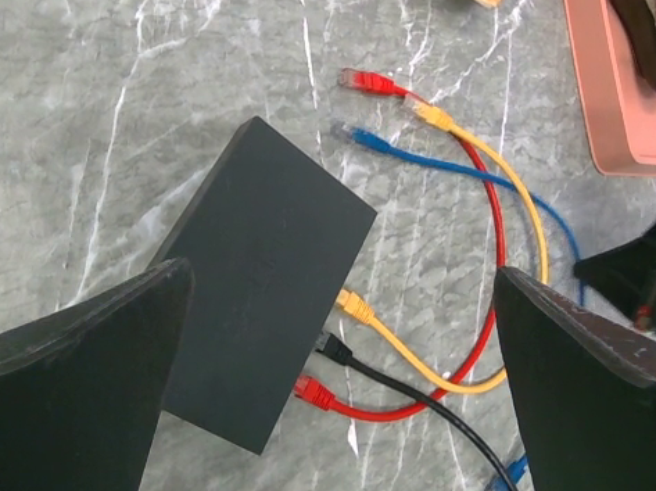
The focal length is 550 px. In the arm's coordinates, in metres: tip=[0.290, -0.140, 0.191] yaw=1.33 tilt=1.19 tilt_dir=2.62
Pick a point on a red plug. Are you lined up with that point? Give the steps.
Red plug: pixel (309, 390)
Spot straight below the gripper: (159, 299)
Offset right in the picture ≈ 0.086 m
Offset up in the picture ≈ -0.049 m
Picture right, in the arm's axes = (cos(yaw), sin(yaw)) = (cos(1.33), sin(1.33)) = (0.238, 0.971)
Picture up, in the arm's axes = (-sin(yaw), cos(yaw)) = (-0.971, 0.238)
Move = offset right * picture right + offset up * picture up = 0.086 * (0.238, 0.971) + (-0.049) * (-0.971, 0.238) = (0.068, 0.072) m
Target = tip + move = (0.290, -0.140) + (0.068, 0.072) = (0.358, -0.068) m
Length of the move = sqrt(0.068^2 + 0.072^2) = 0.099 m
Lined up (within 0.02 m)? 0.099 >= 0.02, so no
